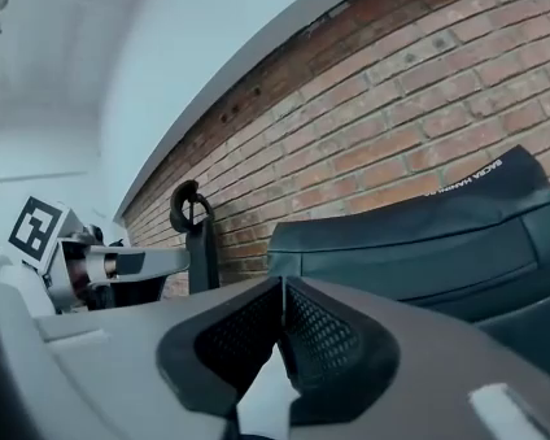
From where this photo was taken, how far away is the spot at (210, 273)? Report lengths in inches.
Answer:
20.6 in
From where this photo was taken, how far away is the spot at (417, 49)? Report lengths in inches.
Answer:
10.9 in
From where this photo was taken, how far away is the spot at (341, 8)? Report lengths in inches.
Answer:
12.9 in
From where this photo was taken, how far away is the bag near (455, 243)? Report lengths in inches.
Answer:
4.5 in
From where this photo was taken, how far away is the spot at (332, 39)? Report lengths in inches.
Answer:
15.0 in
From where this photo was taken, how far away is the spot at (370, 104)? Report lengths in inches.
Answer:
15.3 in
